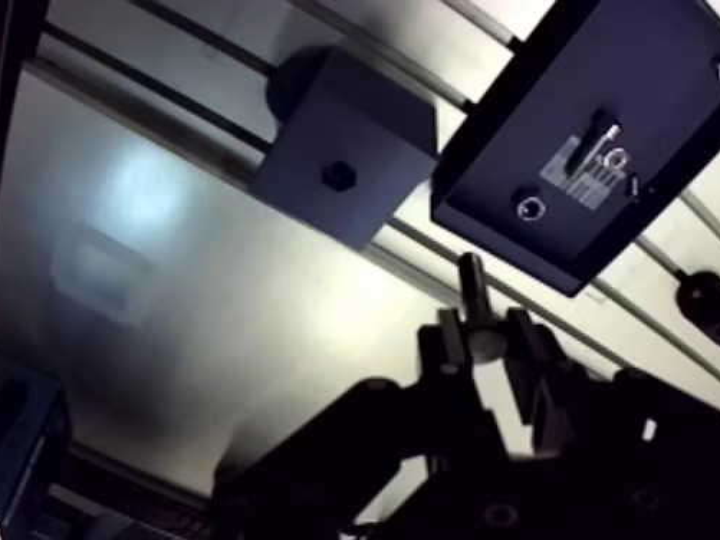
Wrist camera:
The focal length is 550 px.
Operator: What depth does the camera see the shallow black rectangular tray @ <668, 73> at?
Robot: 28.3 centimetres
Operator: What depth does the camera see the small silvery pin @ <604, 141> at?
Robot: 30.8 centimetres
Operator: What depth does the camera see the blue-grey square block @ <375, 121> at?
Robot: 26.7 centimetres
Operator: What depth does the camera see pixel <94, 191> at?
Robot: 37.8 centimetres
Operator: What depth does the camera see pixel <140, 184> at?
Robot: 36.9 centimetres
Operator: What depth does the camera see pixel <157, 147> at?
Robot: 34.9 centimetres
